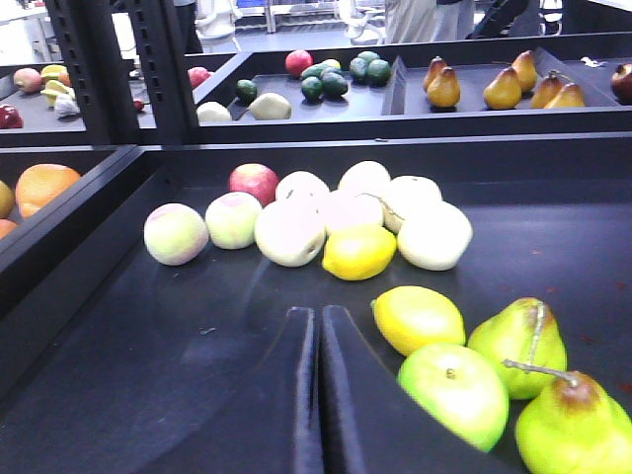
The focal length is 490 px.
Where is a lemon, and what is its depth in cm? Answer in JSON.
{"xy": [416, 316], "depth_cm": 43.5}
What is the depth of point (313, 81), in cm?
125.6
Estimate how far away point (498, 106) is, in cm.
108.5
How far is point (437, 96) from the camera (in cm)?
111.7
